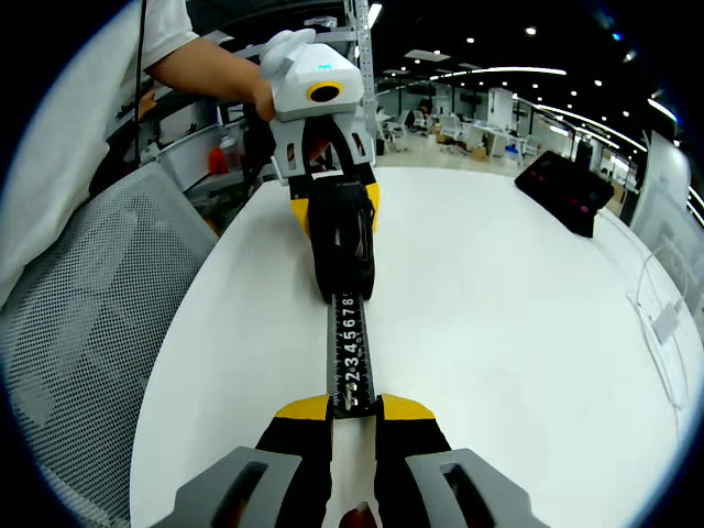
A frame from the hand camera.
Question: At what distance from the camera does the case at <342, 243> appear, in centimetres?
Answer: 15.9 cm from the camera.

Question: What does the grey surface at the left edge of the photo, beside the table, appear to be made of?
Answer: It appears to be made of a woven mesh material.

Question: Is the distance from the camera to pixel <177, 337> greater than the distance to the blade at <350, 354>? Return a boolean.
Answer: true

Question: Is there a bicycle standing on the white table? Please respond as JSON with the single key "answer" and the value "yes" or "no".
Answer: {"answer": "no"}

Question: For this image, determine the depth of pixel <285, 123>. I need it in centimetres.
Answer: It's 17.7 cm away.

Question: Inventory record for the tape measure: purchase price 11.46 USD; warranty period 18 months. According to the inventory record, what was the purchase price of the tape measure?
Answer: The purchase price of the tape measure was 11.46 USD.

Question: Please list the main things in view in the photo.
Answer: Tape measure, two grippers, white table, person's arm, mesh chair, black object, white cable, office furniture

